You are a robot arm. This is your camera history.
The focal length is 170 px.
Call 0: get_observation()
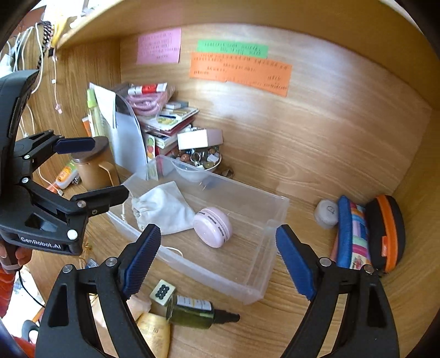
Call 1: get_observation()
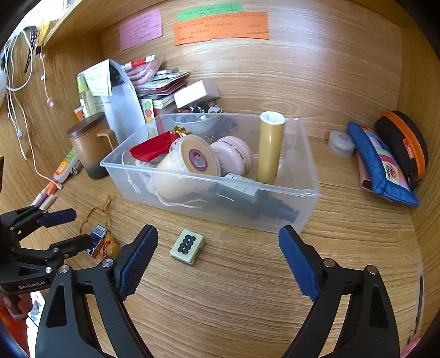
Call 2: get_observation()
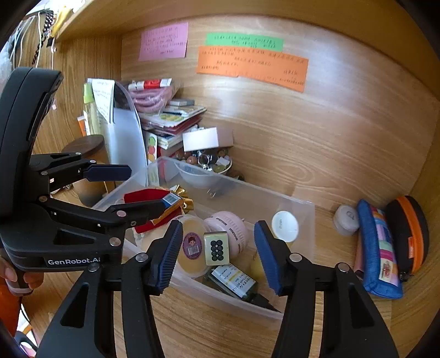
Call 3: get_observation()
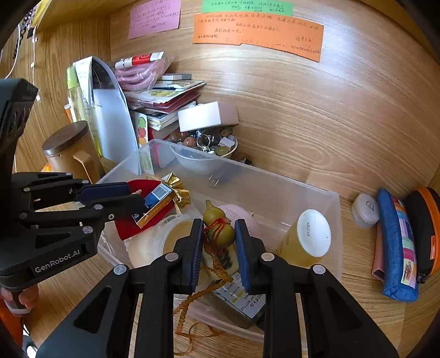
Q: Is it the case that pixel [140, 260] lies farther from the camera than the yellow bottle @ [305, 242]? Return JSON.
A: {"estimate": true}
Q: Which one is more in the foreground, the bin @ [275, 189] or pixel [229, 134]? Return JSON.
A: {"estimate": "bin @ [275, 189]"}
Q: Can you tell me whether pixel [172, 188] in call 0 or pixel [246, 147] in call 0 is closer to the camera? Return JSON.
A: {"estimate": "pixel [172, 188] in call 0"}
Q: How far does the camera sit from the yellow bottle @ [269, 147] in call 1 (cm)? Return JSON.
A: {"estimate_cm": 16.5}
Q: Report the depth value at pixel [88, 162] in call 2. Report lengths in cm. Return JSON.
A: {"estimate_cm": 13.5}
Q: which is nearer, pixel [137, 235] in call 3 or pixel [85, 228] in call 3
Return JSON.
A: {"estimate": "pixel [85, 228] in call 3"}
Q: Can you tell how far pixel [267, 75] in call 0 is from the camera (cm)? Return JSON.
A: {"estimate_cm": 25.5}
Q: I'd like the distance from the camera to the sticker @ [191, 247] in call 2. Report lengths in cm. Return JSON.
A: {"estimate_cm": 16.3}
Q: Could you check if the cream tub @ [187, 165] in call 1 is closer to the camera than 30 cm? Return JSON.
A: {"estimate": true}
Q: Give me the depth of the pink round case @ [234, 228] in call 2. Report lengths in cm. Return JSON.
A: {"estimate_cm": 18.6}
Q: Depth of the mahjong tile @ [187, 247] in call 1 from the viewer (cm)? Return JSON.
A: {"estimate_cm": 16.3}
